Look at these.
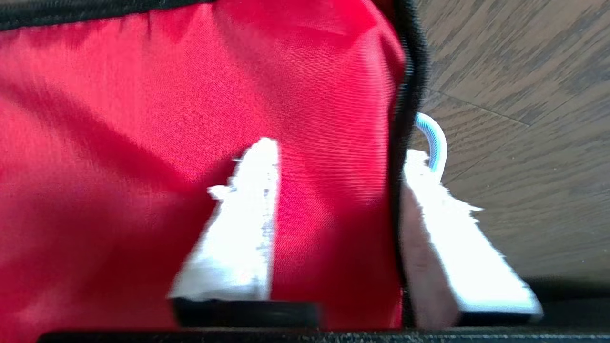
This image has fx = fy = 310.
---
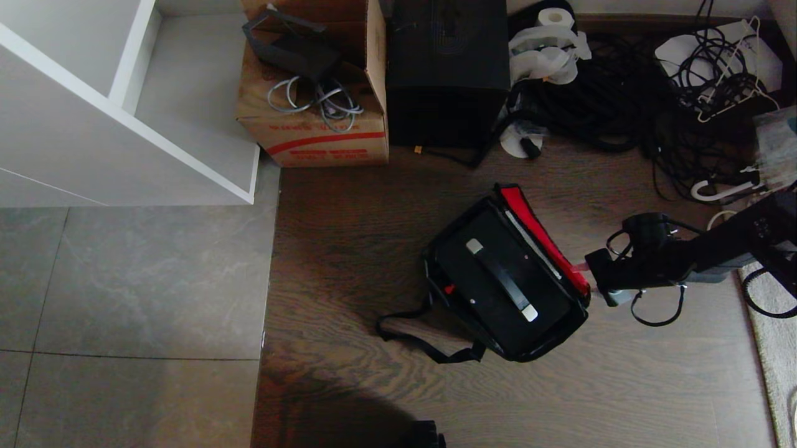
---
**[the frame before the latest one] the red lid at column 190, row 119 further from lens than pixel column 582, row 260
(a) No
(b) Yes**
a

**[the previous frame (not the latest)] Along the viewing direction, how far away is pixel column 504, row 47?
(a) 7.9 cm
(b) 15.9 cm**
b

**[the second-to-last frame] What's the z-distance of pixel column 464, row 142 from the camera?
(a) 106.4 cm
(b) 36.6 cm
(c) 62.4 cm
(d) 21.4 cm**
d

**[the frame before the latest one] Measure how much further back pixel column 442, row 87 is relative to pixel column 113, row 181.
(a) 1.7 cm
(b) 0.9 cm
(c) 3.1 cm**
c

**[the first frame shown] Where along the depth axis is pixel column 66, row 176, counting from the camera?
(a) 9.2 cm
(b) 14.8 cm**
b

